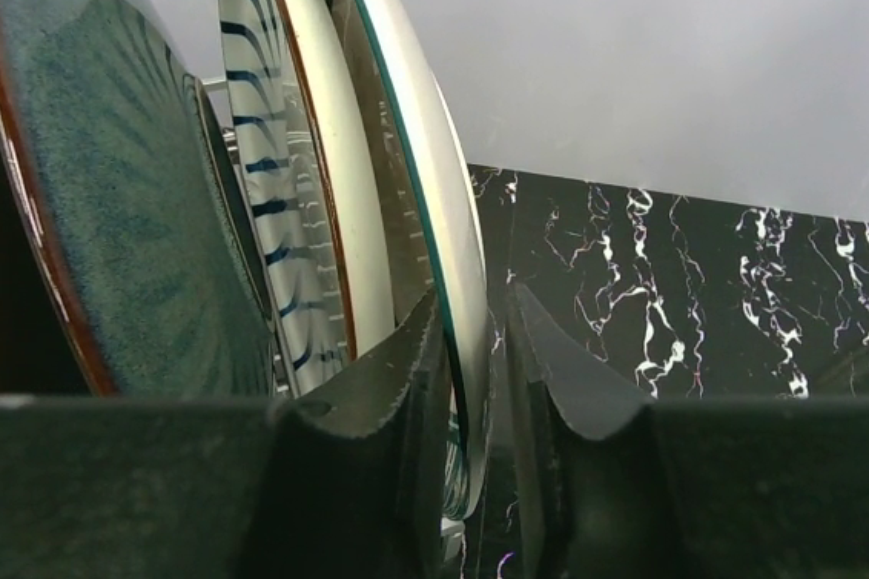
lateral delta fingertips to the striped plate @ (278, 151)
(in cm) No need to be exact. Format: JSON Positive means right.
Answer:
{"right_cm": -9}
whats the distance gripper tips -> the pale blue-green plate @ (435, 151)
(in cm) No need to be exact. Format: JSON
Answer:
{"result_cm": 5}
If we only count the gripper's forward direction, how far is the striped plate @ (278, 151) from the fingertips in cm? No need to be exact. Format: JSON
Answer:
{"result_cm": 13}
